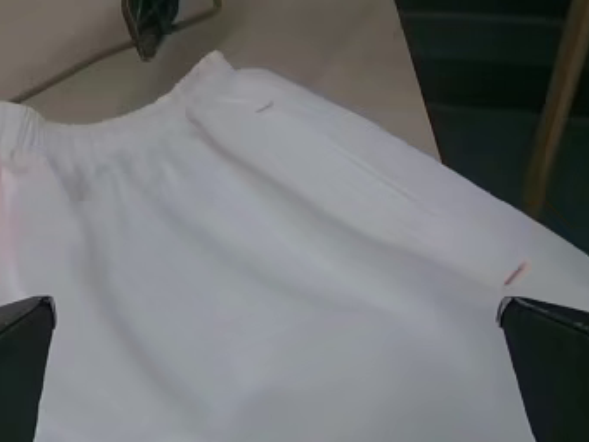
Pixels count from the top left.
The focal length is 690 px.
Q: Estimate how far from the lens the point at (357, 89) is. (in meters) Return JSON.
A: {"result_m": 0.406}
Q: What distance is there between the point at (553, 252) and the point at (269, 394)? (in meters) Return JSON.
A: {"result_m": 0.122}
Q: depth from camera for the point at (269, 394)
(in meters) Return JSON.
A: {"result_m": 0.265}
